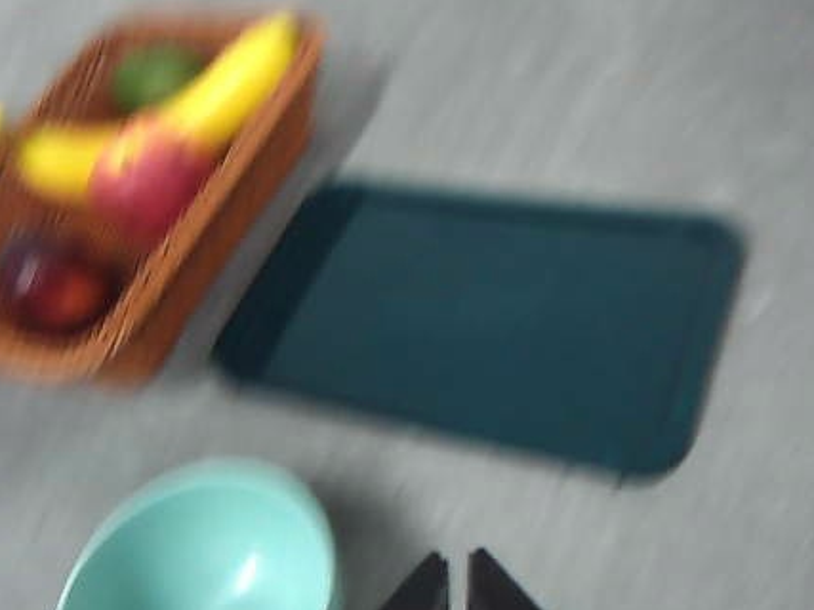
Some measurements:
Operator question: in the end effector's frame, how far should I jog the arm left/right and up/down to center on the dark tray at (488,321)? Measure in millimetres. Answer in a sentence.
You'd move 18 mm right and 66 mm down.

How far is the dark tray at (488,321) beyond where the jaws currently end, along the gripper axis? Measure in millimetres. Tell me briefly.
Something like 328 mm.

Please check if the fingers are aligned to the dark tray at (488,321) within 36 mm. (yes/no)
no

